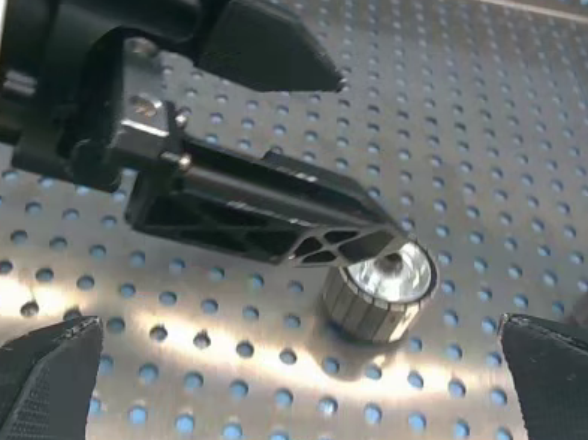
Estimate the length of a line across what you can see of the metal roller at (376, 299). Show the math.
Actual size ≈ 4.5 cm
Edges: (330, 316), (436, 279)
Apparent size = √((436 − 330)² + (316 − 279)²) = 112 px
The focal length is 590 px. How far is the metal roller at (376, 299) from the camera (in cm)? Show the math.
Depth = focal length × actual size ÷ apparent size = 590 × 4.5 ÷ 112 = 23.7 cm
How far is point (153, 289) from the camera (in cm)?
24.7
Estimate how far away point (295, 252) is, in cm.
17.4
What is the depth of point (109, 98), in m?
0.128
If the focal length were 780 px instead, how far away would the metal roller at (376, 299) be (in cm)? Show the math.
Depth = focal length × actual size ÷ apparent size = 780 × 4.5 ÷ 112 = 31.3 cm
